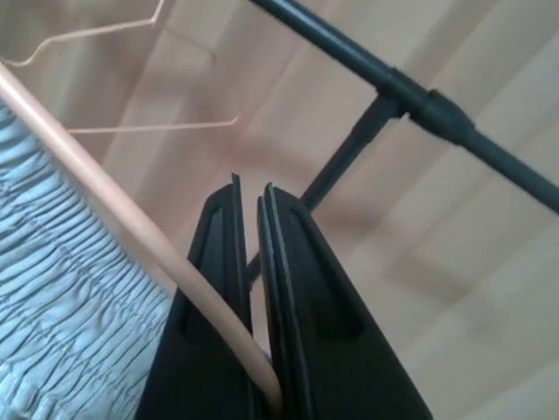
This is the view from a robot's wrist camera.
Report the depth value at the point at (465, 253). Give it in centimeters. Roughly is fine. Write numbers in words.
Answer:
sixty-five centimetres
Tell me the distance from the viewpoint to the point at (387, 160). Give it in centimeters. Roughly is fine. Write numbers in words.
Answer:
sixty-two centimetres
What is the distance between the camera and the point at (458, 15) (centimeters)? Roughly is fine. Write numbers in words.
Answer:
fifty-three centimetres
How far does the point at (519, 401) lie from the point of view of this shot (centimeters)? Roughly is fine. Write numbers in words.
Answer:
seventy-five centimetres
What is the distance between the camera and the point at (265, 159) (centimeters)? Roughly is fine. Write numbers in words.
Answer:
sixty-five centimetres
Length of the straight line joining the point at (387, 160) and the point at (519, 401) (centimeters)? Roughly is fine. Write numbers in words.
Answer:
forty-five centimetres
the point at (392, 199) further than 30 centimetres from cam
Answer:
yes
What's the depth of the point at (431, 263) in this frame (centimeters)? Roughly is fine. Write numbers in words.
Answer:
sixty-seven centimetres
